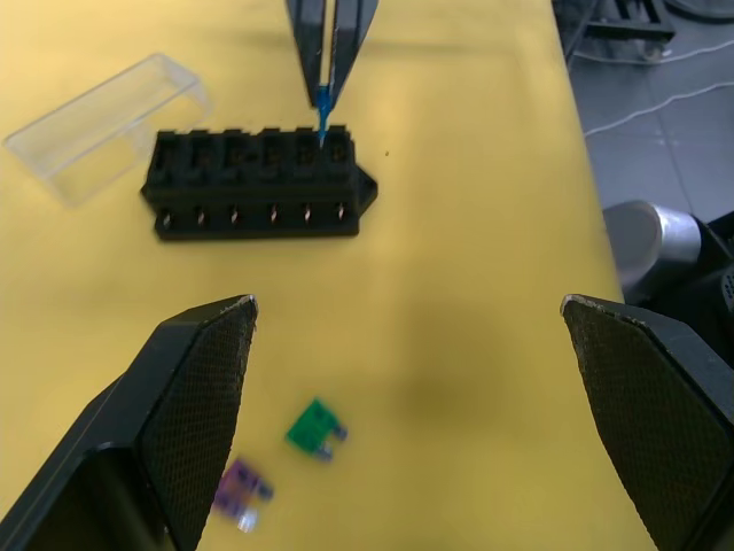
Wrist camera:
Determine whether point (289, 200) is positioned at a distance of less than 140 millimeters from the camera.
nope
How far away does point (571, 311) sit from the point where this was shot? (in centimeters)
Point (571, 311) sits about 9.8 centimeters away.
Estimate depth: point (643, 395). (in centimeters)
Estimated at 7.2 centimeters.
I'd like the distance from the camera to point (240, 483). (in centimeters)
Looks like 15.2 centimeters.
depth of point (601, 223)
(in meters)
Depth: 0.217 meters.
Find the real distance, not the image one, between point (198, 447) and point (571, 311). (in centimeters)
approx 7.9 centimeters
